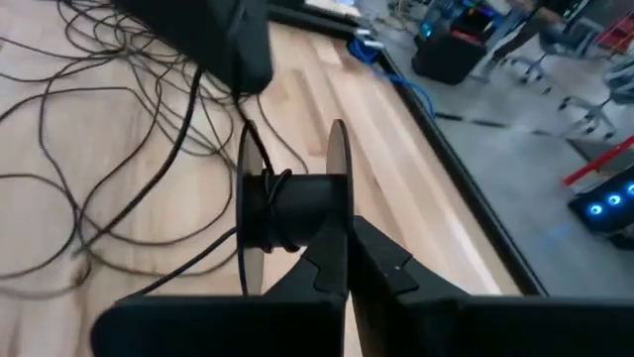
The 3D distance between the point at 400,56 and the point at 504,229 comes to 9.0 ft.
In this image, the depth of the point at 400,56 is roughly 9.4 ft.
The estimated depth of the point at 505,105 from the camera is 10.2 ft.
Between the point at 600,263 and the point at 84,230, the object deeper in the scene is the point at 600,263.
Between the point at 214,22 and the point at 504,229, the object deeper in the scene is the point at 504,229.
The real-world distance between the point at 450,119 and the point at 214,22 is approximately 8.6 ft.
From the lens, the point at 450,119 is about 8.1 ft away.
